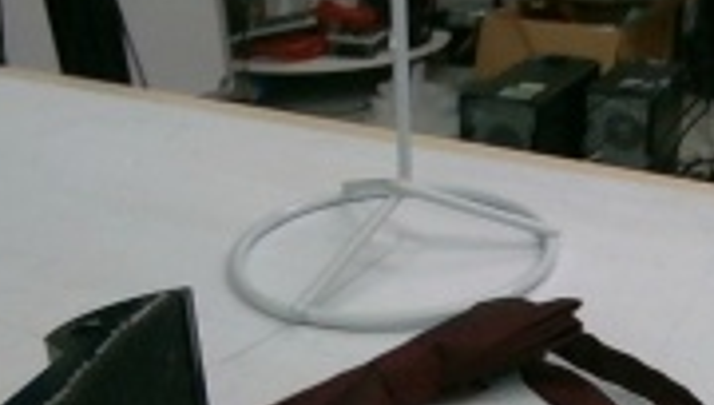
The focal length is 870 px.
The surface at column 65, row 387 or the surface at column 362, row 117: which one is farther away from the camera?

surface at column 362, row 117

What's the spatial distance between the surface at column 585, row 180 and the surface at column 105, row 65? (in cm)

121.6

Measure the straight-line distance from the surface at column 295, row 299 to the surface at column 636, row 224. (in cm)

15.9

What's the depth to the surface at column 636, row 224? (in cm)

38.4

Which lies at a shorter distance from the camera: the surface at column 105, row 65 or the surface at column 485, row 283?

surface at column 485, row 283

